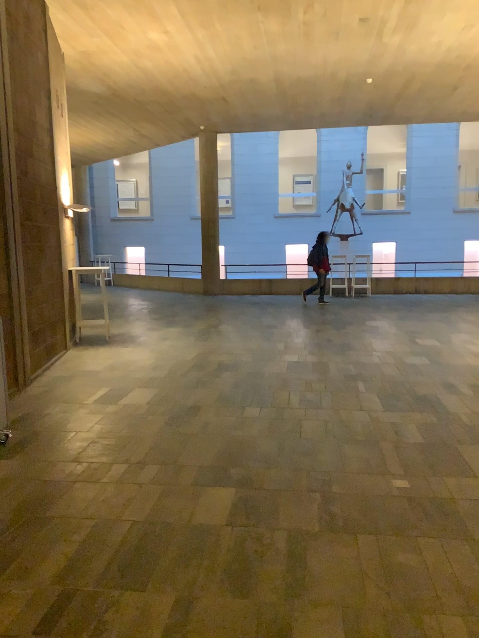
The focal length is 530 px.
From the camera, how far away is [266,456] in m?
3.83

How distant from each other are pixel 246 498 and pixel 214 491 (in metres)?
0.22

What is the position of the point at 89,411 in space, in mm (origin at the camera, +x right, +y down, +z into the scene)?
(-1354, 905, 4824)

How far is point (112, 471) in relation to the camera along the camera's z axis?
359 centimetres

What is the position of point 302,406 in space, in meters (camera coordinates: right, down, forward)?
(0.59, 0.88, 4.93)

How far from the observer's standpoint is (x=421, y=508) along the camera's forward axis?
3045 millimetres

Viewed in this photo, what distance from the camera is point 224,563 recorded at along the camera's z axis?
8.34 ft

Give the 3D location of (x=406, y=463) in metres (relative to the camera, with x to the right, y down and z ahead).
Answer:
(1.16, 1.05, 3.65)

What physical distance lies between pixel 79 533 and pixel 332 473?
1.63 meters

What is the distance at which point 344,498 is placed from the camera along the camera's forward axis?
317cm

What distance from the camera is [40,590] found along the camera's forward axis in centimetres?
237

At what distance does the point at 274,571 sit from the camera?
97.6 inches

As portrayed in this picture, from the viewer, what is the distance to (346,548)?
2650 mm

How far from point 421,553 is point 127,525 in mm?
1536

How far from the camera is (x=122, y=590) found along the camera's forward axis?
2.35 metres

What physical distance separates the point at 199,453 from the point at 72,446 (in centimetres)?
99
